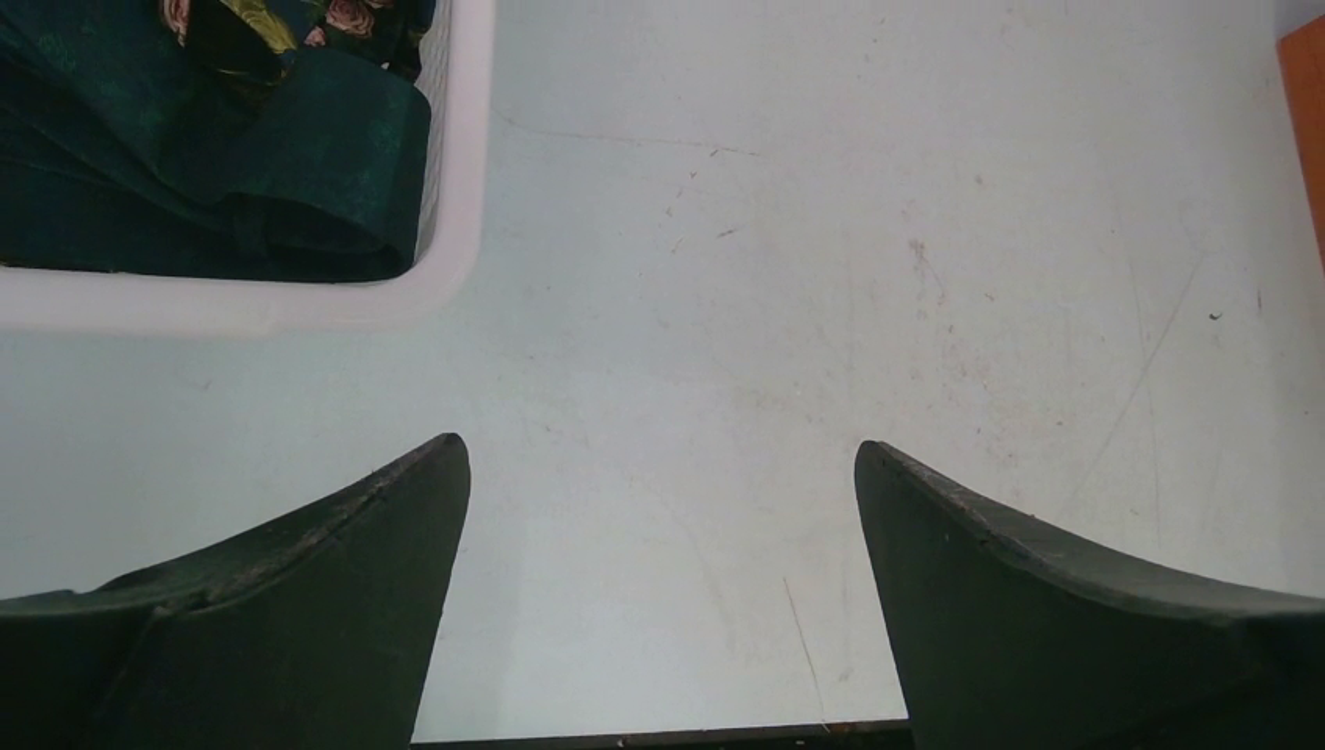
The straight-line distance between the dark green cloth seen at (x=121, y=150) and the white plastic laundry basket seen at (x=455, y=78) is 14.7cm.
